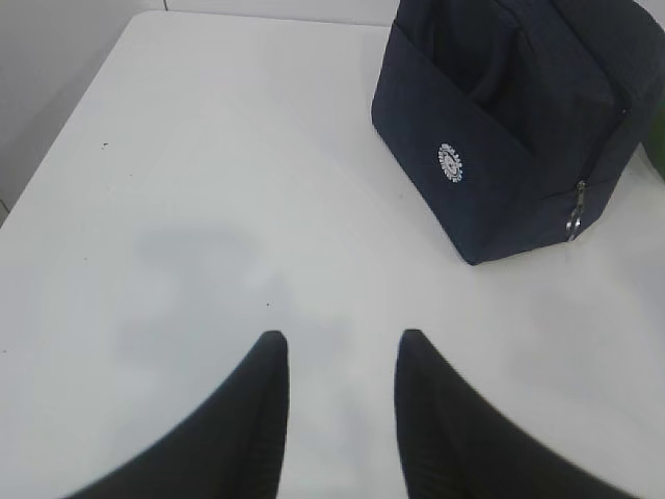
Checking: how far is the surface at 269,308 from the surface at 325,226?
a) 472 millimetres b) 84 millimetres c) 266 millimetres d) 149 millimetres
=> b
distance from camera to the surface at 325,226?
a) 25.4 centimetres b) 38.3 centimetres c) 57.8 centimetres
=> b
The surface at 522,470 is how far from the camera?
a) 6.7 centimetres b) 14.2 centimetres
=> a
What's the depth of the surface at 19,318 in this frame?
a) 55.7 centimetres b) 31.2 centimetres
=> b
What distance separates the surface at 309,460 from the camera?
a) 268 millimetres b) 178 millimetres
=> a
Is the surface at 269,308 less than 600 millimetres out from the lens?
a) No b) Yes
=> b
